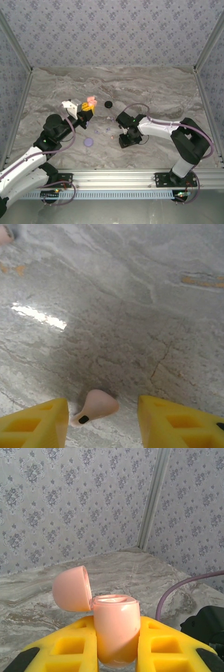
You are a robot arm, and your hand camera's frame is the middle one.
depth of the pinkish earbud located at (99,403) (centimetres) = 8.6
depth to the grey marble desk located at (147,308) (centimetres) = 7.4
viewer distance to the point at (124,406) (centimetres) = 9.5
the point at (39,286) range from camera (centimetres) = 7.5
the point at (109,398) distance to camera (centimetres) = 8.8
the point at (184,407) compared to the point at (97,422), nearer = point at (184,407)
